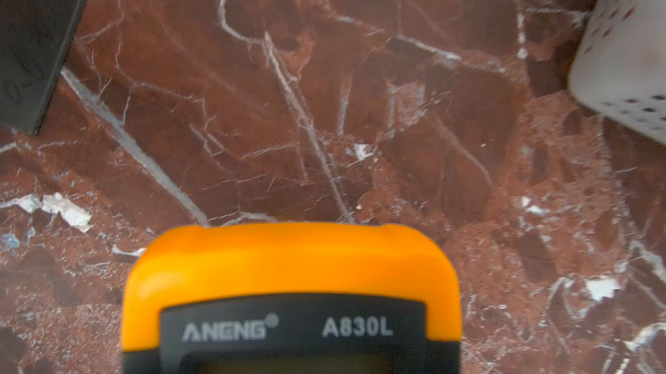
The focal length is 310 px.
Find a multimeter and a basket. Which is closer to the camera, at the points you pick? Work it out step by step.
Multimeter: pixel (292, 328), depth ≈ 5.9 cm
Basket: pixel (657, 66), depth ≈ 13.8 cm
Comparison: 5.9 < 13.8
Answer: multimeter
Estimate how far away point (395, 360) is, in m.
0.061
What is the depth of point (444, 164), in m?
0.197
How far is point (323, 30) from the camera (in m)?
0.197
